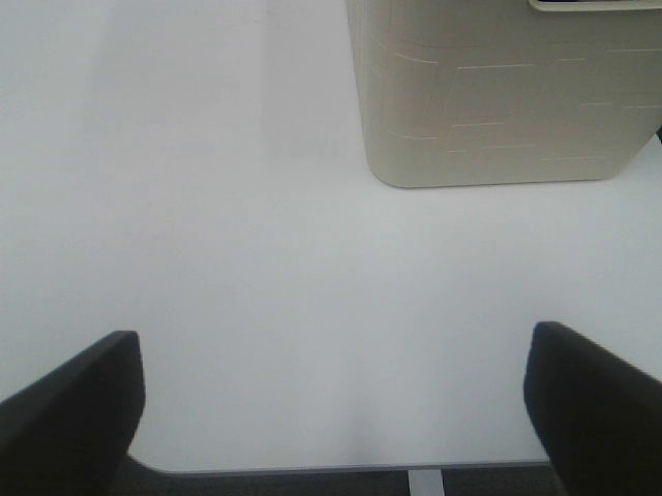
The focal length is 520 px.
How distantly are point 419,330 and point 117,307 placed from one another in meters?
0.20

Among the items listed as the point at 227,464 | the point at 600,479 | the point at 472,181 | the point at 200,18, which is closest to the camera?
the point at 600,479

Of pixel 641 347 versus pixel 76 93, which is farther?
pixel 76 93

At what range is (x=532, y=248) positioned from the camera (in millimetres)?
370

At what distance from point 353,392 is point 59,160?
0.968 feet

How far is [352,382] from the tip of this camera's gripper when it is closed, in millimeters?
210

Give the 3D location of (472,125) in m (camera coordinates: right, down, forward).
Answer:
(0.090, -0.067, 0.333)

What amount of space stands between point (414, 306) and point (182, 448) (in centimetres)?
16.7

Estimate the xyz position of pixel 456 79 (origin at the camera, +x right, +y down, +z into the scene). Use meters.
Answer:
(0.072, -0.087, 0.297)

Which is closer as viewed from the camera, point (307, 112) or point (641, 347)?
point (641, 347)

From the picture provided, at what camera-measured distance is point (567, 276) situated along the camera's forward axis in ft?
1.18

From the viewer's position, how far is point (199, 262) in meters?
0.37

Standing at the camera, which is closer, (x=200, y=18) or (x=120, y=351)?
(x=120, y=351)

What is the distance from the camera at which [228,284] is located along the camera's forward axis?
1.169 feet

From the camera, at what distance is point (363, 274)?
0.36 meters

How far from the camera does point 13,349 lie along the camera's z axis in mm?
334

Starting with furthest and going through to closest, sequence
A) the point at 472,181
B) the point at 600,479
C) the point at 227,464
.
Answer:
the point at 472,181 > the point at 227,464 > the point at 600,479

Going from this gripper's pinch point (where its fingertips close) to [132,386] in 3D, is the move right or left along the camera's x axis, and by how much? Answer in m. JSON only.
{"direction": "left", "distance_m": 0.043}

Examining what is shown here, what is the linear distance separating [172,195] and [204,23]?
0.20m

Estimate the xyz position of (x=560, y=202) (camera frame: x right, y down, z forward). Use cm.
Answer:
(17.1, -2.1, 39.0)

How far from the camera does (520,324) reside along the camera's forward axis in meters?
0.34

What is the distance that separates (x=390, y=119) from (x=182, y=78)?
0.22 metres

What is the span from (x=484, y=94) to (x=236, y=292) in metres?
0.20

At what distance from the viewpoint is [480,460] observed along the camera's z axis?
0.972 ft

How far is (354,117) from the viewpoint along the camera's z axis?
0.44 metres

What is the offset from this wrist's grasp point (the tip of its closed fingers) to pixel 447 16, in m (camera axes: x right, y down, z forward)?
(0.057, -0.138, 0.139)

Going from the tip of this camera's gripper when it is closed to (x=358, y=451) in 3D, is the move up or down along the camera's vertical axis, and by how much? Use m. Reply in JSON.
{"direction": "down", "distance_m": 0.096}
